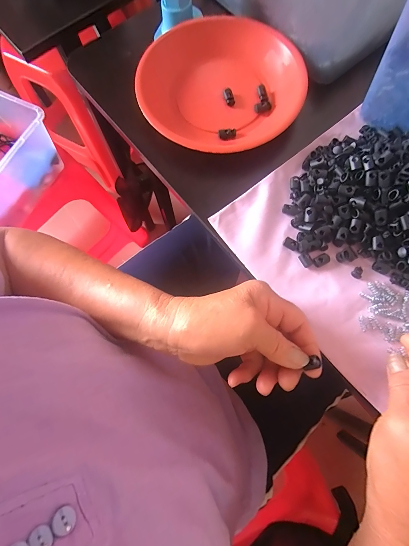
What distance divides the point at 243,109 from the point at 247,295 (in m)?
0.249

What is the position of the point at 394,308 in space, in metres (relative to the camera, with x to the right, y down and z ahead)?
(0.185, 0.034, 0.268)

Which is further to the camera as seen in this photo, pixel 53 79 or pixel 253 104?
pixel 53 79

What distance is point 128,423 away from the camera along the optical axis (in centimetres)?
20.4

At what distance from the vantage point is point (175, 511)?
0.185 meters

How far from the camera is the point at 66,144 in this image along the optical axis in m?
1.015

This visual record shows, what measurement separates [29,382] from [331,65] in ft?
1.418

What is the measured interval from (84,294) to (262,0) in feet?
1.313

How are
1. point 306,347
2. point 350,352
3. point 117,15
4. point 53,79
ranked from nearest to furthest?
point 306,347 → point 350,352 → point 117,15 → point 53,79

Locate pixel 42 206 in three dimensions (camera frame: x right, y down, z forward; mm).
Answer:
(-386, -159, 659)

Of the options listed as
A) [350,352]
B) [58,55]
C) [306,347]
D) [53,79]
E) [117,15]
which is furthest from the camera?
[53,79]

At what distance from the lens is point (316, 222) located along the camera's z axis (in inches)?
11.16

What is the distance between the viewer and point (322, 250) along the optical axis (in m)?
0.288

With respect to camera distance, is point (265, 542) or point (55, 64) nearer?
point (265, 542)

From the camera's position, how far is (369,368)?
0.831 feet

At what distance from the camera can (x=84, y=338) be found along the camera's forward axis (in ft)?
0.758

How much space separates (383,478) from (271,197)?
25.5 cm

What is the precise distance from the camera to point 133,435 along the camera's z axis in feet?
0.655

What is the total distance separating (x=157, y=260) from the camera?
563mm

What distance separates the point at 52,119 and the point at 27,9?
777 mm

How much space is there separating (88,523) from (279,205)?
11.74 inches

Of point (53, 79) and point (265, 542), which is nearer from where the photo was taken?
point (265, 542)

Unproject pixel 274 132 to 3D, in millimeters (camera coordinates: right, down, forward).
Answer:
(79, -159, 312)
